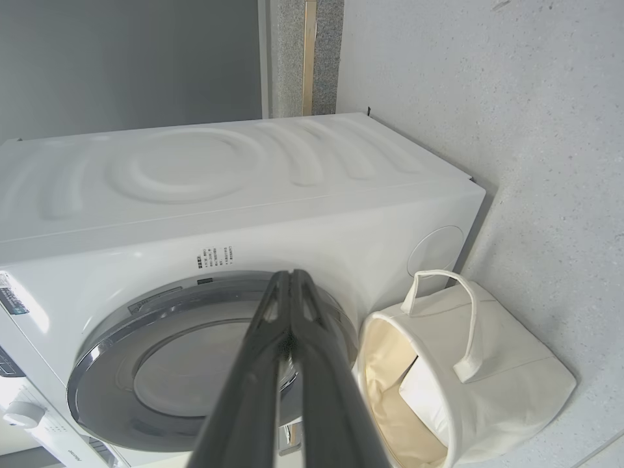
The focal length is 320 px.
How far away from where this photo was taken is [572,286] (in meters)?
0.467

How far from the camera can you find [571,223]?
469 mm

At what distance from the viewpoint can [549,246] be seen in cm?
50.1

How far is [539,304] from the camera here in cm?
51.8

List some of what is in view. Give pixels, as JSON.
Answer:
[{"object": "machine", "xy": [268, 195]}]

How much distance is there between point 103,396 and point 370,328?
436 millimetres

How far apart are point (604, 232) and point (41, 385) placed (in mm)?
819

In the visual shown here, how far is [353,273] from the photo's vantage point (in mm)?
491

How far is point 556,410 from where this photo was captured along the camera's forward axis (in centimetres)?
45.3

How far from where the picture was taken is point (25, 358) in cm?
39.8

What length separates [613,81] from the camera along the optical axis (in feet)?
1.352

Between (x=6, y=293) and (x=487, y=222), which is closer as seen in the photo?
(x=6, y=293)

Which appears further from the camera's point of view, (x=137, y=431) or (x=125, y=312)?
(x=137, y=431)

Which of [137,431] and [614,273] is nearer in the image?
[614,273]

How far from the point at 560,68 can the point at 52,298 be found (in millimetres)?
749

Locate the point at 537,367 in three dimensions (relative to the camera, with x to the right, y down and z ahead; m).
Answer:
(0.324, 0.192, 0.455)

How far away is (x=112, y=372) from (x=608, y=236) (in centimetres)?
69.3

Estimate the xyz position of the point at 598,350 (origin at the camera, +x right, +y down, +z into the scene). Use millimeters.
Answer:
(392, 159, 431)
